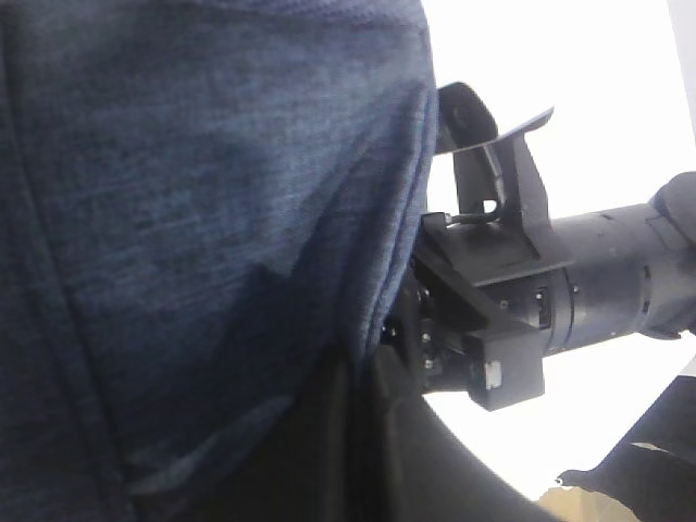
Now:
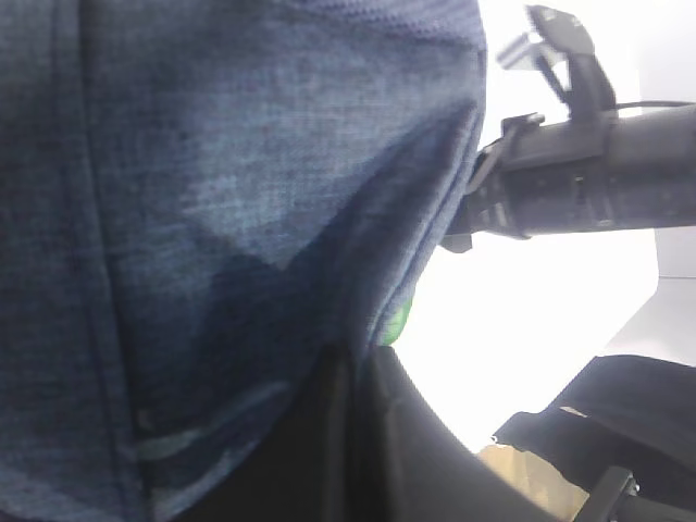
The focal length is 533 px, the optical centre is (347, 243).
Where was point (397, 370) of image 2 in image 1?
on the gripper
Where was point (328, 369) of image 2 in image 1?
on the gripper
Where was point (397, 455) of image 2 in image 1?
on the gripper
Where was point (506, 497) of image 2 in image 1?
on the gripper
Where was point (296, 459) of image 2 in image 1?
on the gripper
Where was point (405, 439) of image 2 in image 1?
on the gripper
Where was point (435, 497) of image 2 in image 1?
on the gripper
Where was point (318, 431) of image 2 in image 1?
on the gripper
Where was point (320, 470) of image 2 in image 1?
on the gripper
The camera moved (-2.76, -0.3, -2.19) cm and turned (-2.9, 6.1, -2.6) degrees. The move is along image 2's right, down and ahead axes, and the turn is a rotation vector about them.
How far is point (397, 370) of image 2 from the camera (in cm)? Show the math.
Same point in image 1: it moves with the camera, so can't triangulate
Depth ≈ 10.3 cm
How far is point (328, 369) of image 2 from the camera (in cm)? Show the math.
Same point in image 1: it moves with the camera, so can't triangulate
Depth ≈ 10.2 cm
